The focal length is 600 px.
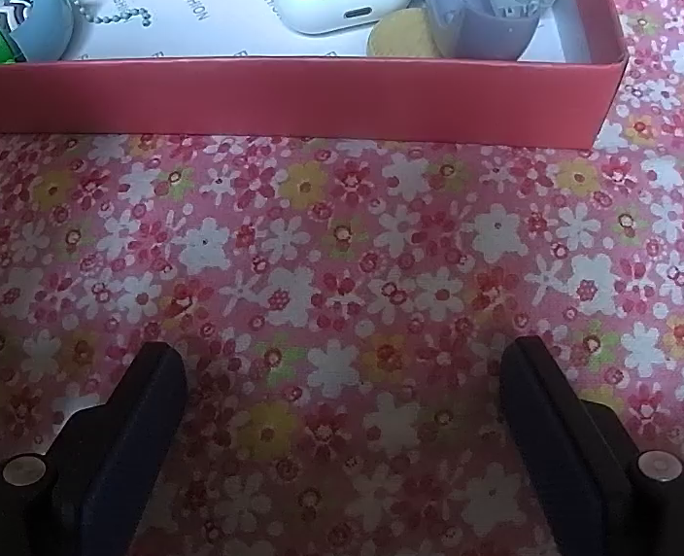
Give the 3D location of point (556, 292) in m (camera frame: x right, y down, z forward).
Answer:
(0.048, 0.004, 0.130)

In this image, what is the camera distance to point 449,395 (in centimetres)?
12.2

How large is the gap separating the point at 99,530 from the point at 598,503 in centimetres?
6.7

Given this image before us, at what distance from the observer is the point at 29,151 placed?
0.507 feet

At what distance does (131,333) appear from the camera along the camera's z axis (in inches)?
5.17

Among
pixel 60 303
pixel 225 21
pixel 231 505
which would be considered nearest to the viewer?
pixel 231 505

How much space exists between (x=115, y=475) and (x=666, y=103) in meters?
0.167

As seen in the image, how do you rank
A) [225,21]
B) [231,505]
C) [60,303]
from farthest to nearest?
[225,21], [60,303], [231,505]

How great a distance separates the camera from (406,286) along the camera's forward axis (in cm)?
13.3

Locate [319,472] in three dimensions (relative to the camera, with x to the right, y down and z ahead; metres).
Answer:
(-0.005, 0.039, 0.116)

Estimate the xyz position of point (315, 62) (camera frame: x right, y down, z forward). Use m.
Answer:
(-0.006, -0.047, 0.124)

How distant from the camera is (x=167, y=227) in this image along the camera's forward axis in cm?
14.2

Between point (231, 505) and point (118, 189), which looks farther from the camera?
point (118, 189)

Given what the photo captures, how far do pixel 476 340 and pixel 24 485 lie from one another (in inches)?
3.64

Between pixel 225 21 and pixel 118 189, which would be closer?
pixel 118 189

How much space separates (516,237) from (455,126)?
0.103 ft

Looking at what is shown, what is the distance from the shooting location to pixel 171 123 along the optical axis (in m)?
0.150

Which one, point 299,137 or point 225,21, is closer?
point 299,137

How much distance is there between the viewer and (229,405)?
123 millimetres

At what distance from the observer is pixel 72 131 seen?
6.07 inches

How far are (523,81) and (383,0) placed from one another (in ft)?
0.183

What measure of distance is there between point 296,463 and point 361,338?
0.099 ft

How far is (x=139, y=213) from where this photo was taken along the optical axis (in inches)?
5.69
